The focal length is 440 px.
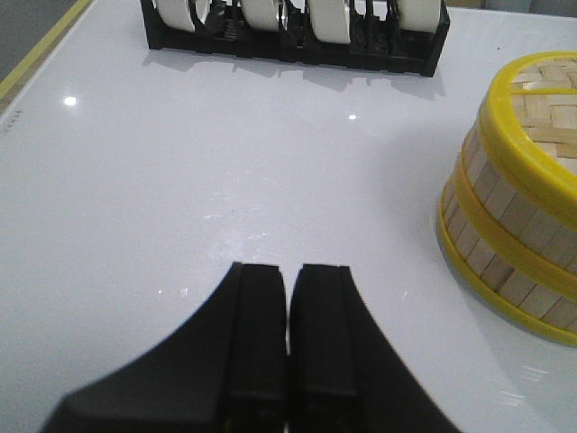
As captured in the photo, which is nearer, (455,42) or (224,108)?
(224,108)

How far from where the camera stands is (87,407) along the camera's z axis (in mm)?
64

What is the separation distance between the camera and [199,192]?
450mm

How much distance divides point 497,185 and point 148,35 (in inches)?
19.81

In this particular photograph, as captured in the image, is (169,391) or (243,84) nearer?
(169,391)

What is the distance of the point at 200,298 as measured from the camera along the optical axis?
37.1 centimetres

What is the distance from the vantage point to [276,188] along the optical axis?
46.1 centimetres

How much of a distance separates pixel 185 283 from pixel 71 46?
431 millimetres

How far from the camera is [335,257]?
16.03 inches

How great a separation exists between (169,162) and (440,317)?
308mm

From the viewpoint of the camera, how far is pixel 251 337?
0.284ft

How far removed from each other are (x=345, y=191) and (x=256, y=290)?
36.8cm

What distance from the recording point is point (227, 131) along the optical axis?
0.519 m

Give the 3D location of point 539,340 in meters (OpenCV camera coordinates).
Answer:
(0.204, 0.117, 0.363)

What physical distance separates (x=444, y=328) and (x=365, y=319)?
305 mm

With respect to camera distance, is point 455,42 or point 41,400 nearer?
point 41,400

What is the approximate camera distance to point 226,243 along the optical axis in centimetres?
41.0

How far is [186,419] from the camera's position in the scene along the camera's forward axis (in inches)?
2.50

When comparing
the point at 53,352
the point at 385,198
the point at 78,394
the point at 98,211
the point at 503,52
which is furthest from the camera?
the point at 503,52

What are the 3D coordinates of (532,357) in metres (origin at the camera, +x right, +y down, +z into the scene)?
(0.192, 0.127, 0.353)

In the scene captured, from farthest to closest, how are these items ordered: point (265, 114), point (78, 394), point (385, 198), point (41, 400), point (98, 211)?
point (265, 114) → point (385, 198) → point (98, 211) → point (41, 400) → point (78, 394)

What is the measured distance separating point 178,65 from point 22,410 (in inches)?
17.54

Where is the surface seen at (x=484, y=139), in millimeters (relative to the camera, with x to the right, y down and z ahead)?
(151, -44, 343)
